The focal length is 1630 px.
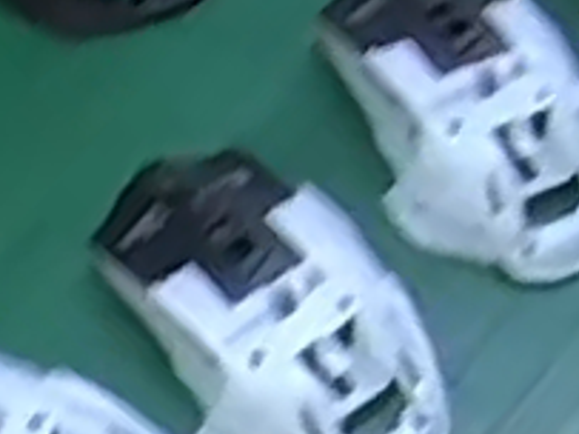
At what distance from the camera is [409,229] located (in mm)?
473

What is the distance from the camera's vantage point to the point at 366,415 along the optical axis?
0.44 m

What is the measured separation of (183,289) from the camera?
426mm

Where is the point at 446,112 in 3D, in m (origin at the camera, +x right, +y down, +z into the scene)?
(0.044, -0.029, 0.457)

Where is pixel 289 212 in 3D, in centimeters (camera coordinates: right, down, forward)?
(0.0, -0.1, 44.1)

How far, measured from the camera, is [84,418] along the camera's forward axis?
42.2 cm

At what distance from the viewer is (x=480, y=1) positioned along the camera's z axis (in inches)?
18.98

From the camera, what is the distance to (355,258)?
1.442ft

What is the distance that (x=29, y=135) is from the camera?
511mm

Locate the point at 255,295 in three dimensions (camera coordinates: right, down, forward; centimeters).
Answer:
(-0.9, 2.0, 42.5)

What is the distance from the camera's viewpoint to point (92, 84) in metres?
0.51

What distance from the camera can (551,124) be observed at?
0.47 metres

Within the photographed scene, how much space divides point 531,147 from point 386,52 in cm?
4.9

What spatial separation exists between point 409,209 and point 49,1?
139mm
